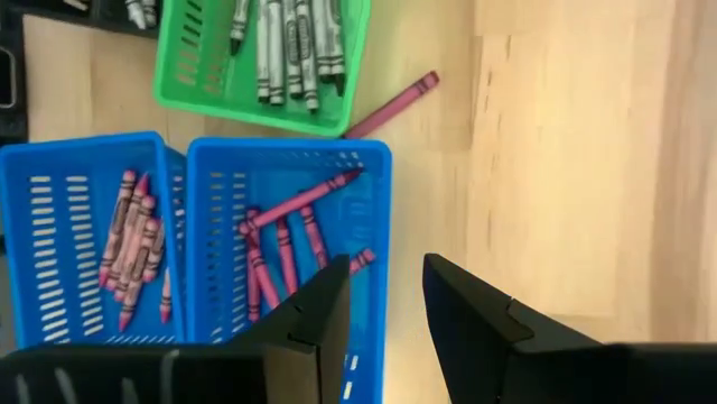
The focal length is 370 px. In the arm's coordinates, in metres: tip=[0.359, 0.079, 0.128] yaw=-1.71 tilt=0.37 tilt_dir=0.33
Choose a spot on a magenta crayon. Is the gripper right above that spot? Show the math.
Magenta crayon: pixel (340, 181)
Spot straight below the gripper: (406, 225)
Gap right in the picture ≈ -0.041 m
Gap up in the picture ≈ 0.029 m
Picture right, in the arm's axes = (cos(yaw), sin(yaw)) = (cos(-1.71), sin(-1.71)) = (-0.139, -0.990)
Picture up, in the arm's axes = (-sin(yaw), cos(yaw)) = (0.990, -0.139)
Move = gap right × picture right + gap up × picture up = -0.041 × (-0.139, -0.990) + 0.029 × (0.990, -0.139) = (0.034, 0.037) m
New position = tip + move = (0.359, 0.079) + (0.034, 0.037) = (0.393, 0.116) m
Length of the move = √(0.034² + 0.037²) = 0.050 m
Lined up (within 0.02 m)? 0.050 ≥ 0.02, so no
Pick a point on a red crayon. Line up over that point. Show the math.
Red crayon: pixel (364, 257)
Spot straight below the gripper: (406, 225)
Gap right in the picture ≈ -0.026 m
Gap up in the picture ≈ -0.020 m
Picture right, in the arm's axes = (cos(yaw), sin(yaw)) = (cos(-1.71), sin(-1.71)) = (-0.139, -0.990)
Picture up, in the arm's axes = (-sin(yaw), cos(yaw)) = (0.990, -0.139)
Move = gap right × picture right + gap up × picture up = -0.026 × (-0.139, -0.990) + (-0.020) × (0.990, -0.139) = (-0.016, 0.029) m
New position = tip + move = (0.359, 0.079) + (-0.016, 0.029) = (0.343, 0.108) m
Length of the move = √((-0.016)² + 0.029²) = 0.033 m
Already lined up (within 0.02 m)? 0.033 ≥ 0.02, so no
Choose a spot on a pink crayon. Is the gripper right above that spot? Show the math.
Pink crayon: pixel (282, 228)
Spot straight below the gripper: (406, 225)
Gap right in the picture ≈ -0.081 m
Gap up in the picture ≈ -0.002 m
Picture right, in the arm's axes = (cos(yaw), sin(yaw)) = (cos(-1.71), sin(-1.71)) = (-0.139, -0.990)
Picture up, in the arm's axes = (-sin(yaw), cos(yaw)) = (0.990, -0.139)
Move = gap right × picture right + gap up × picture up = -0.081 × (-0.139, -0.990) + (-0.002) × (0.990, -0.139) = (0.009, 0.080) m
New position = tip + move = (0.359, 0.079) + (0.009, 0.080) = (0.368, 0.159) m
Length of the move = √(0.009² + 0.080²) = 0.081 m
Lined up (within 0.02 m)? 0.081 ≥ 0.02, so no
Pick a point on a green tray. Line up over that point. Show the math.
Green tray: pixel (205, 79)
Spot straight below the gripper: (406, 225)
Gap right in the picture ≈ -0.127 m
Gap up in the picture ≈ 0.095 m
Picture right, in the arm's axes = (cos(yaw), sin(yaw)) = (cos(-1.71), sin(-1.71)) = (-0.139, -0.990)
Picture up, in the arm's axes = (-sin(yaw), cos(yaw)) = (0.990, -0.139)
Move = gap right × picture right + gap up × picture up = -0.127 × (-0.139, -0.990) + 0.095 × (0.990, -0.139) = (0.112, 0.113) m
New position = tip + move = (0.359, 0.079) + (0.112, 0.113) = (0.471, 0.192) m
Length of the move = √(0.112² + 0.113²) = 0.159 m
Already lined up (within 0.02 m)? 0.159 ≥ 0.02, so no
